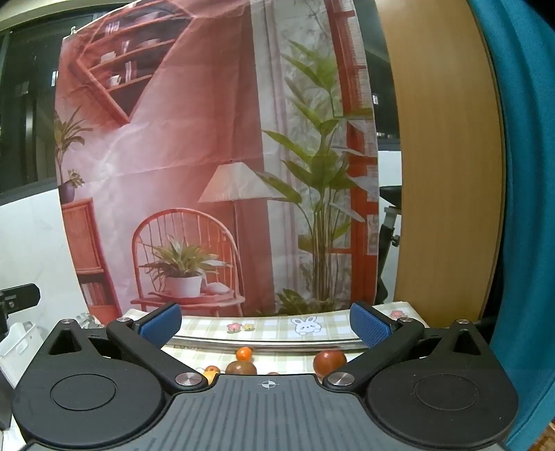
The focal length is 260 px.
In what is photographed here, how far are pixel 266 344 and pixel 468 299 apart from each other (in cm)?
55.0

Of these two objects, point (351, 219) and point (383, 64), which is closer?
point (351, 219)

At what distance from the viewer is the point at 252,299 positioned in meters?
0.95

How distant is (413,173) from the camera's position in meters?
0.62

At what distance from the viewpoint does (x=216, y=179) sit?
82.0cm

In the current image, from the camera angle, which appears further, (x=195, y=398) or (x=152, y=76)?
(x=152, y=76)

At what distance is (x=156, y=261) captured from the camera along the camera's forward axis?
0.90 metres

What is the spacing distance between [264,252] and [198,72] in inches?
26.16

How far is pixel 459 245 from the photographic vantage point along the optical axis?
1.774ft

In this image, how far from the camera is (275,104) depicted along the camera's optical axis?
75.3 centimetres

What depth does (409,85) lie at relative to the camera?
53.7cm

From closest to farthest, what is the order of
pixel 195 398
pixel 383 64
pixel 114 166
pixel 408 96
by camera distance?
pixel 195 398 → pixel 408 96 → pixel 114 166 → pixel 383 64

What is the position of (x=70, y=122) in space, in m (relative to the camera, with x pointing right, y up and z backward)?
(-0.789, 0.483, -0.738)

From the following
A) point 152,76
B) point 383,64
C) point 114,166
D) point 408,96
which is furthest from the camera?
point 383,64

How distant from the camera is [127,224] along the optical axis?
2.810 feet

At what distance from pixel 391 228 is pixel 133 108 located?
115.9cm

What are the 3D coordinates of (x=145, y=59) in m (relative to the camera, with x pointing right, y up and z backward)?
(-0.433, 0.654, -0.681)

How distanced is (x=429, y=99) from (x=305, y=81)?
0.40 meters

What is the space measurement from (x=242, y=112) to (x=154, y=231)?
19.94 inches

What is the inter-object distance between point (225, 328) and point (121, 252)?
0.52m

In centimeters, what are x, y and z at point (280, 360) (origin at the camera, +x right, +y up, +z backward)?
(3.1, -26.9, -55.8)

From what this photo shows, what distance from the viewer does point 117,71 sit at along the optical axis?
0.69 meters

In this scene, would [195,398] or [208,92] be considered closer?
[195,398]
